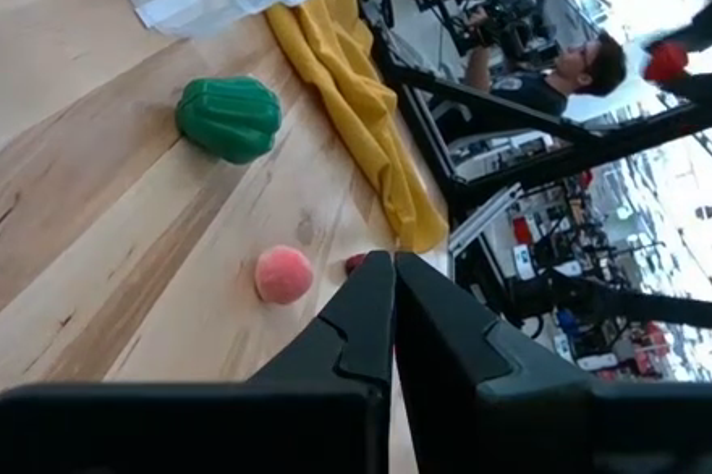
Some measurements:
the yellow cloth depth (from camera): 51 centimeters.
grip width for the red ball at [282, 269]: 3 centimeters.
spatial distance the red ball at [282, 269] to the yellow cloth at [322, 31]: 29 centimeters.
